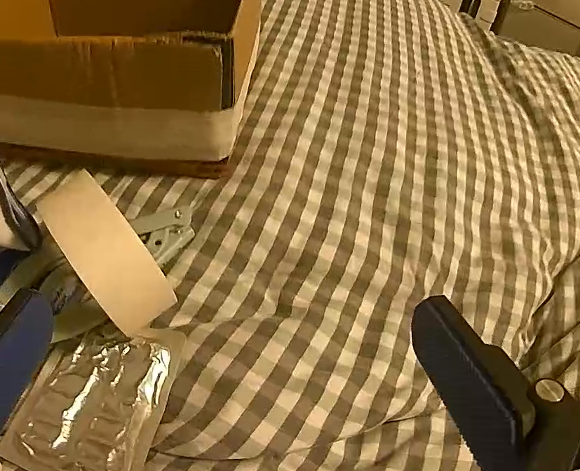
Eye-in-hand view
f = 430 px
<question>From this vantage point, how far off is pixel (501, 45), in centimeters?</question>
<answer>52.1 centimeters</answer>
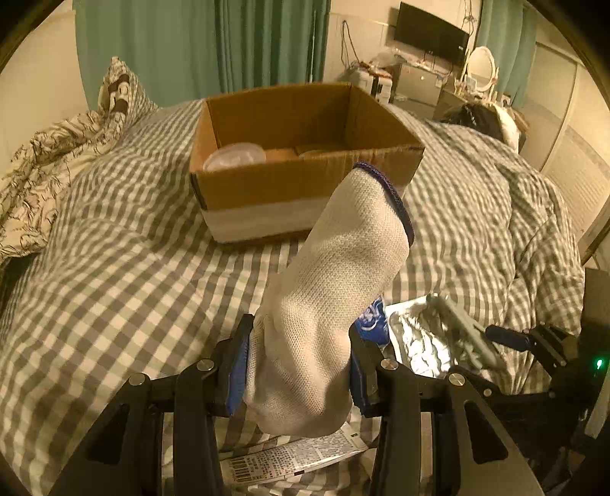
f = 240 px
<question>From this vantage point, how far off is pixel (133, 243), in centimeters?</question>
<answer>18.7 centimeters</answer>
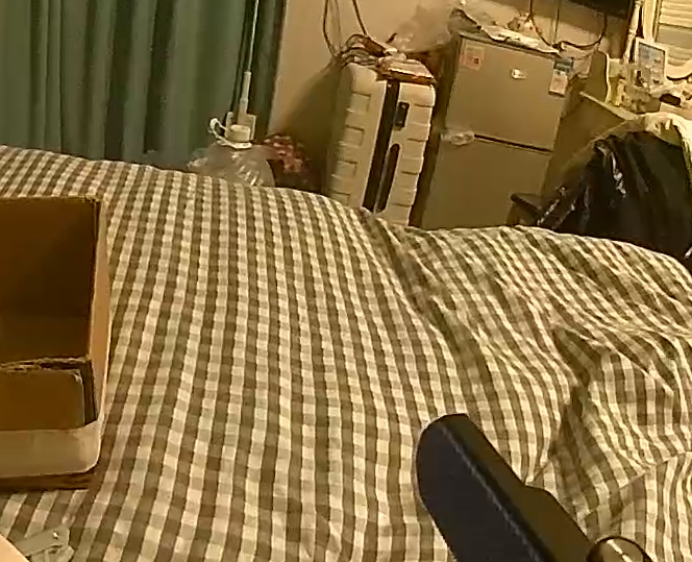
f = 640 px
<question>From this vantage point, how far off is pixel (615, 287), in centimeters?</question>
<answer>69.6 centimeters</answer>
